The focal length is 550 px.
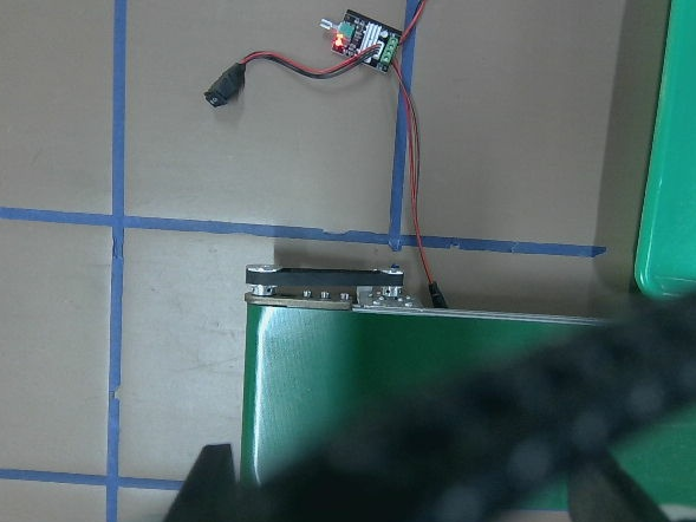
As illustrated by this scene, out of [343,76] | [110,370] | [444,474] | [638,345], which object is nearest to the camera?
[444,474]

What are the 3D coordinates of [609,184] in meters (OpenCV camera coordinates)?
(0.225, -0.066, 0.470)

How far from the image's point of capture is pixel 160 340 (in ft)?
1.60

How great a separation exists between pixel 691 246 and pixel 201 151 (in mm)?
433

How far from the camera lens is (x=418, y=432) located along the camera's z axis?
0.13 m

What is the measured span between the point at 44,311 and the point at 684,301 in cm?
49.1

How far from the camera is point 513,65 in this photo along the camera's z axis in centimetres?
45.8

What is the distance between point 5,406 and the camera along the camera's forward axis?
49.6 cm

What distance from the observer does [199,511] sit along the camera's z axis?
4.90 inches

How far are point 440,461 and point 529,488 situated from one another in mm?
23

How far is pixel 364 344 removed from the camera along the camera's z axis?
0.41 metres

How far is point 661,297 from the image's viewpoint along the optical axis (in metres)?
0.46

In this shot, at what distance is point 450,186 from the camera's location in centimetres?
47.1

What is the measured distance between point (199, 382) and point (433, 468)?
0.40 meters

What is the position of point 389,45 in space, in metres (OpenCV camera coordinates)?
(0.034, -0.176, 0.445)

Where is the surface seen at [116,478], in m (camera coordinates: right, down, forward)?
(-0.212, 0.199, 0.504)

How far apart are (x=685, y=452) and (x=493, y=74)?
1.120ft

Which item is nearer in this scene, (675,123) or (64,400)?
(675,123)

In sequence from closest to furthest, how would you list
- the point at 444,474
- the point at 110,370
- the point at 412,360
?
the point at 444,474
the point at 412,360
the point at 110,370

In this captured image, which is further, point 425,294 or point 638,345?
point 425,294

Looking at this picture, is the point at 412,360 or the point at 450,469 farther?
the point at 412,360

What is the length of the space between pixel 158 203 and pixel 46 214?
3.84 inches

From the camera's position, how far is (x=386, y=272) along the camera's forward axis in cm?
43.9
